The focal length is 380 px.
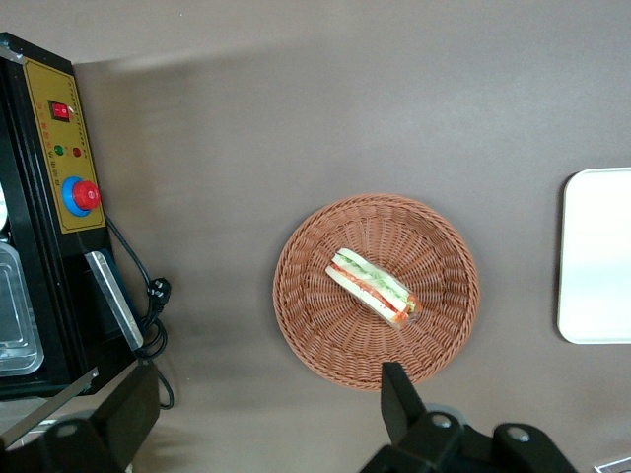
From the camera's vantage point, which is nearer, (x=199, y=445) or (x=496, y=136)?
(x=496, y=136)

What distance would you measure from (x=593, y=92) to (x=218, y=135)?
0.549m

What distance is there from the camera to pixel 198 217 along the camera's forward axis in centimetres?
60.9

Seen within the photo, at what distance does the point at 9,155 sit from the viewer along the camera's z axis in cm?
46.5

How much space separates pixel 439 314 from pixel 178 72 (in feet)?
1.782

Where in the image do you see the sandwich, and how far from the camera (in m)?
[371,289], 0.500 m

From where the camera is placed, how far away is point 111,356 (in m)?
0.581

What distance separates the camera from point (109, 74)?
0.587 m

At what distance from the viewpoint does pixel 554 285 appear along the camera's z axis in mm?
583

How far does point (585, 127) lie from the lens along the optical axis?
1.798 feet

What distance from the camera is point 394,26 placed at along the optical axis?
547 millimetres

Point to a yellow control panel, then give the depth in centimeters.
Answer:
(61,129), 53.4 centimeters

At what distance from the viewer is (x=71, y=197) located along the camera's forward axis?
0.536 metres

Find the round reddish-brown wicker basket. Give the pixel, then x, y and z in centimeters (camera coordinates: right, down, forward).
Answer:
[307,325], at (-1.7, 13.1, 59.7)

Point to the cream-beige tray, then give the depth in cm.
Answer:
[595, 259], 56.9 cm

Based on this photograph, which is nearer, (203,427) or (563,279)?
(563,279)

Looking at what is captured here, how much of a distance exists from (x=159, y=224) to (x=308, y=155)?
265 millimetres

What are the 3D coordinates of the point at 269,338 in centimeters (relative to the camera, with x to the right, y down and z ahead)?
(-8.0, 16.0, 63.0)

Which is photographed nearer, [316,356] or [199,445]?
[316,356]

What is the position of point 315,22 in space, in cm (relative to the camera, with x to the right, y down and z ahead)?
(-0.5, -32.0, 55.5)

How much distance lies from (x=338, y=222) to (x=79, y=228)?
14.76 inches
